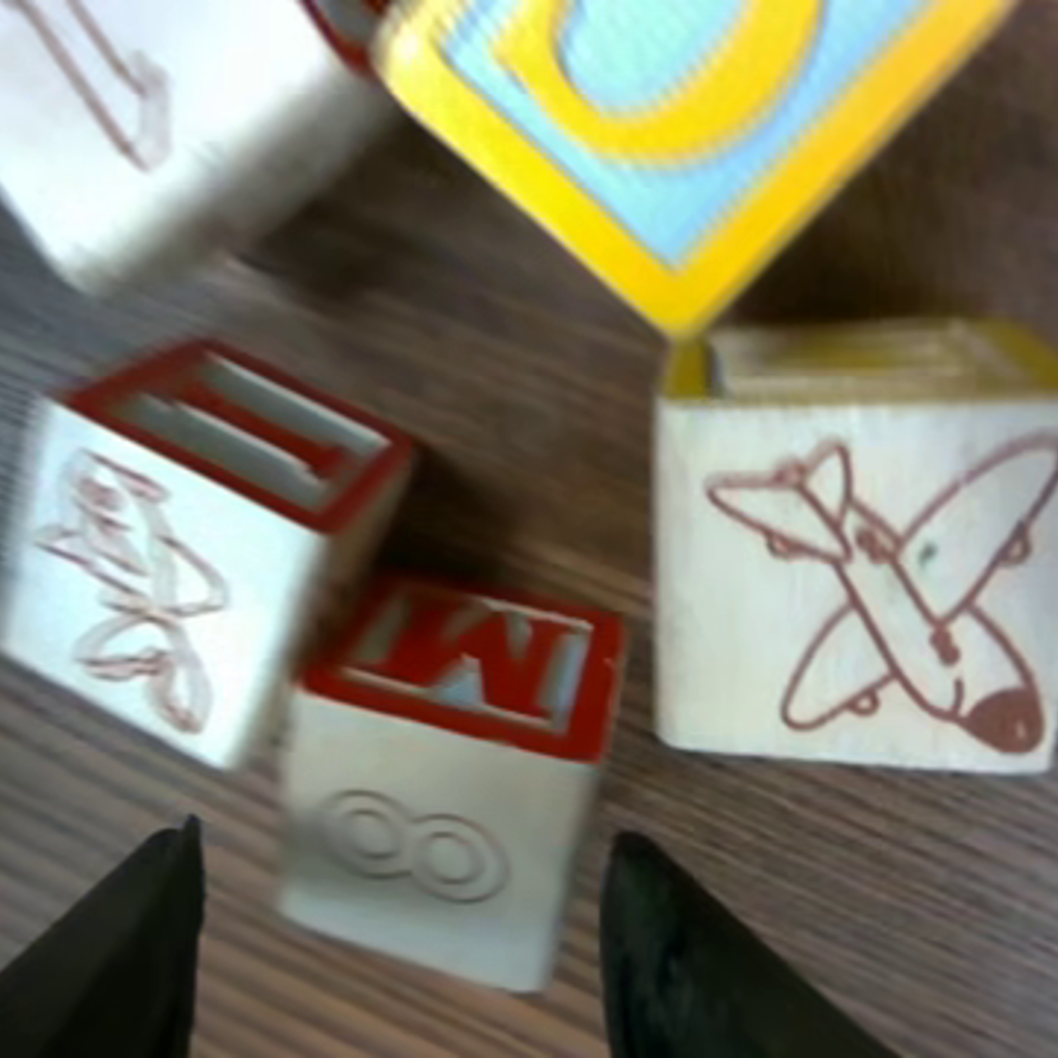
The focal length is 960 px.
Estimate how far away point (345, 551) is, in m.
0.092
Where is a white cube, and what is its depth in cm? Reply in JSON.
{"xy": [877, 451], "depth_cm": 6.6}
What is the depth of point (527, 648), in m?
0.101
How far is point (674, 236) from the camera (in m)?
0.065
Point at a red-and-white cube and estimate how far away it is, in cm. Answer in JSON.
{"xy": [454, 700], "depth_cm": 9.1}
